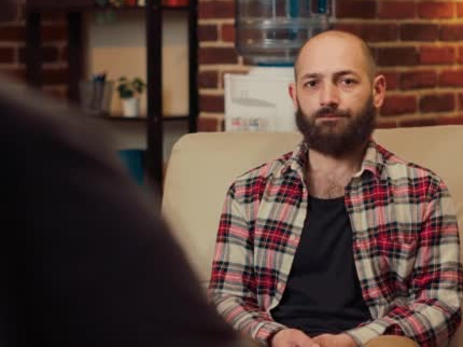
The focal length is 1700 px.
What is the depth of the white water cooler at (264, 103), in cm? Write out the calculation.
Endpoints: (224, 103), (293, 103)
Actual size ≈ 20.3 cm
Size in the image = 293 − 224 = 69 px
Distance = focal length × actual size ÷ size in the image = 1700 × 20.3 ÷ 69 = 500.1 cm
